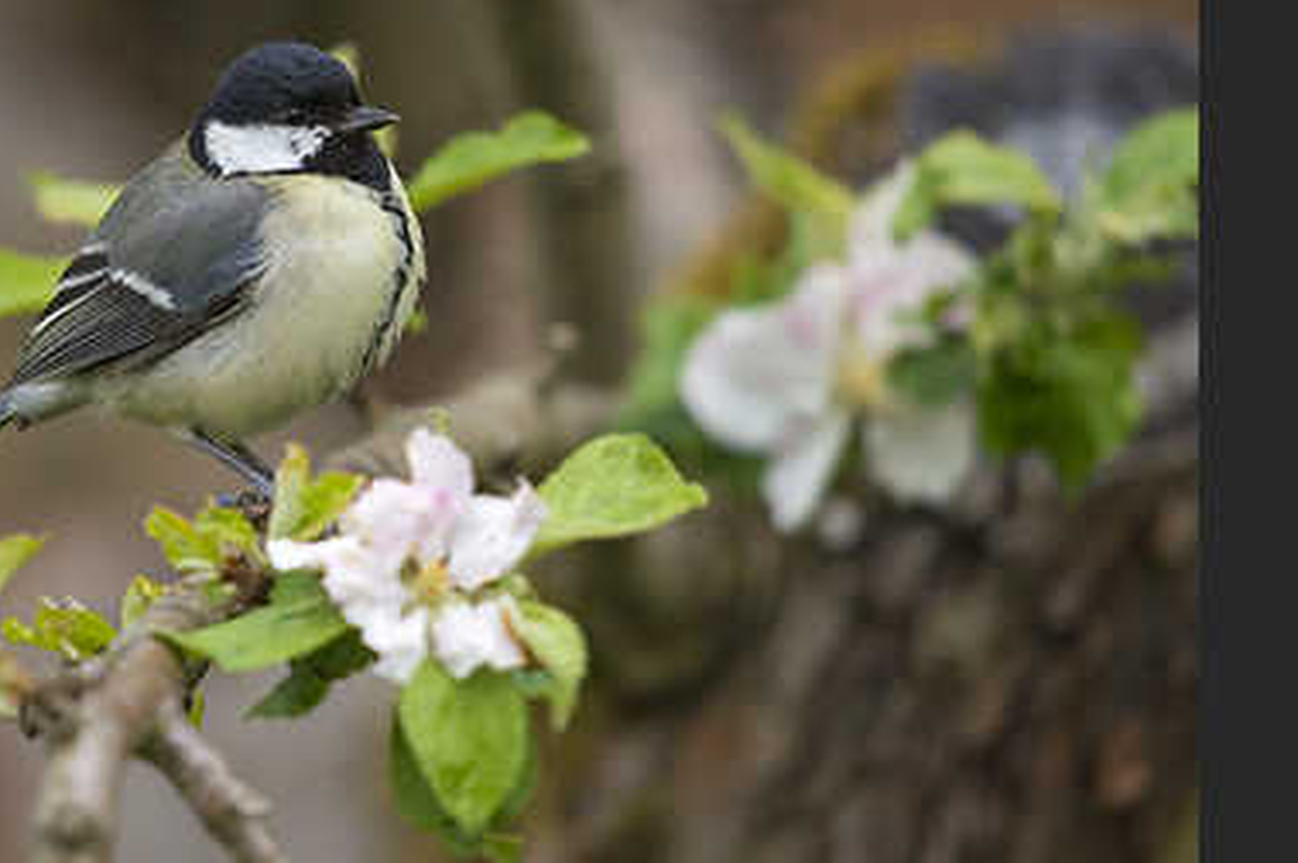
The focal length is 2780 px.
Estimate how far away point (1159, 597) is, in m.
0.601
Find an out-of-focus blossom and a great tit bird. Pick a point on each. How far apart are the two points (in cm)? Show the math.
Out-of-focus blossom: at (837, 368), depth ~ 53.6 cm
Great tit bird: at (224, 275), depth ~ 47.9 cm
Difference in the image plane ~ 11.5 cm
Depth difference = 53.6 - 47.9 = 5.7 cm
Distance = sqrt(difference in the image plane**2 + depth difference**2) = sqrt(11.5**2 + 5.7**2) = 12.8 cm
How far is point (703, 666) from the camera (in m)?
0.615
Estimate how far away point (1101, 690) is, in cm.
60.2
